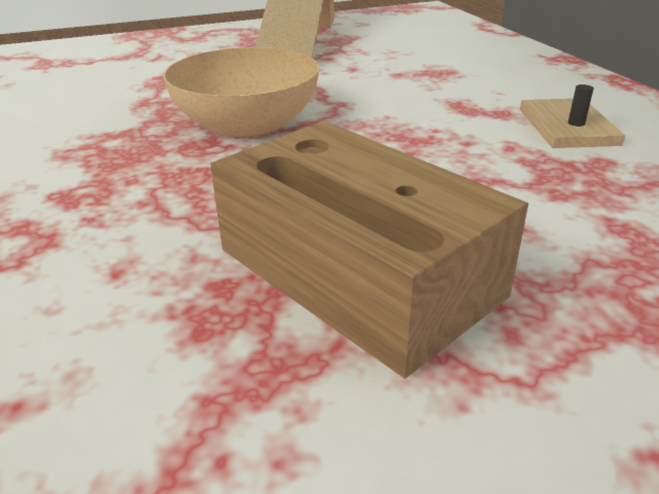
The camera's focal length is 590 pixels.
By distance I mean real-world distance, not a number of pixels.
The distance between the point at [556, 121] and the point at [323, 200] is 264 mm.
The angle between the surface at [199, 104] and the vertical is 12°.
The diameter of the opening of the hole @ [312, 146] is 20 mm.
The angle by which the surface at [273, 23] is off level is 25°.
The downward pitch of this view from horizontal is 34°.
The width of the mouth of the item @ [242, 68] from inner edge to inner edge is 126 mm.
